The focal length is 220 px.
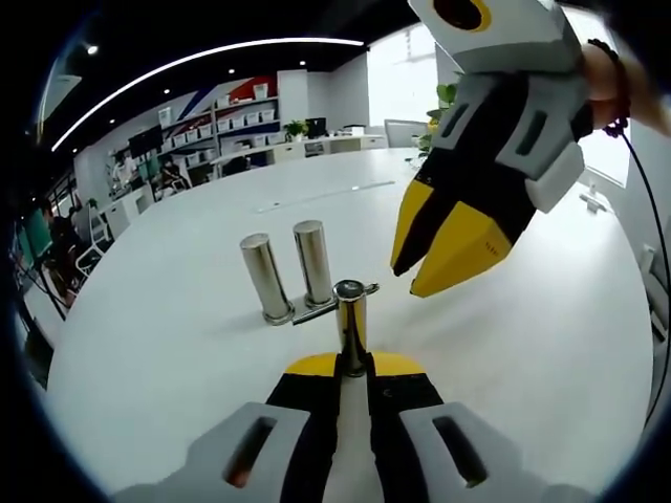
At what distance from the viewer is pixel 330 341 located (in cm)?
14.2

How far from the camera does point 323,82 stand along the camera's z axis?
14.668ft

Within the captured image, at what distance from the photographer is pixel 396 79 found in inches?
110.82

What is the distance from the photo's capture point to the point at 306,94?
4.33 meters

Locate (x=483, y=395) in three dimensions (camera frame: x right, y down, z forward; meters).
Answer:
(0.079, 0.083, 0.094)

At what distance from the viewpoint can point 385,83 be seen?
10.154 ft

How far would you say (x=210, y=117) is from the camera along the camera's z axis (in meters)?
3.57

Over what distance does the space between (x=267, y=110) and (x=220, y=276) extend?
17.569 feet

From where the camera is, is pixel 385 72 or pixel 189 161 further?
pixel 189 161

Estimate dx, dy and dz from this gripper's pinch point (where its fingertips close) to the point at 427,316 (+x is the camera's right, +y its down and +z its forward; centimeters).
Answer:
(5.4, -1.3, 3.7)

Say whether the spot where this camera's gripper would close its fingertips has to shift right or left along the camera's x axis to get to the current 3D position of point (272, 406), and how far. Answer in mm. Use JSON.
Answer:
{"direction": "left", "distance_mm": 29}

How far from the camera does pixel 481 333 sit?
13.2 cm

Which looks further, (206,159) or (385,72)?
(206,159)

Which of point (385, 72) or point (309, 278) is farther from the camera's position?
point (385, 72)

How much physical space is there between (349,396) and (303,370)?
43 mm

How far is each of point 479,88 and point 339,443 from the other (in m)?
0.20

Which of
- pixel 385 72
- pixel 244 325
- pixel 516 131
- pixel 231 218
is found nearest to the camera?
pixel 516 131

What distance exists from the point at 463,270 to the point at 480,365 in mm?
79

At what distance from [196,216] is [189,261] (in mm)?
219

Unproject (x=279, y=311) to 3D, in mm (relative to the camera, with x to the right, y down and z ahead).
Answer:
(-51, 41, 153)

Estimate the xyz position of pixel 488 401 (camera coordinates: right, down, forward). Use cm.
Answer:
(8.1, 8.5, 8.9)

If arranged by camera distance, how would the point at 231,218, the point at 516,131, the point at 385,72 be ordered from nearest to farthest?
the point at 516,131 → the point at 231,218 → the point at 385,72

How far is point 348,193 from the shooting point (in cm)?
41.4

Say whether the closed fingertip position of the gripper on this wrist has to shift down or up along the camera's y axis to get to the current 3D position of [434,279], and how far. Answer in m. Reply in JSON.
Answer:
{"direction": "up", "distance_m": 0.048}

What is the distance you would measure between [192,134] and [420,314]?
18.183 ft

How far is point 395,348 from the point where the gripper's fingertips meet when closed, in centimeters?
3.2

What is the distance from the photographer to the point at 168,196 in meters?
2.85
